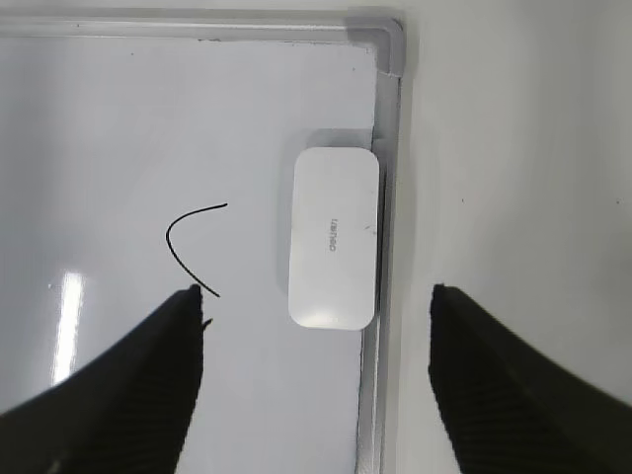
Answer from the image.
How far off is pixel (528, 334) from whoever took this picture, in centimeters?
35.9 cm

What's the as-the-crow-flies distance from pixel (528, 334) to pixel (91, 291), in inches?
13.3 in

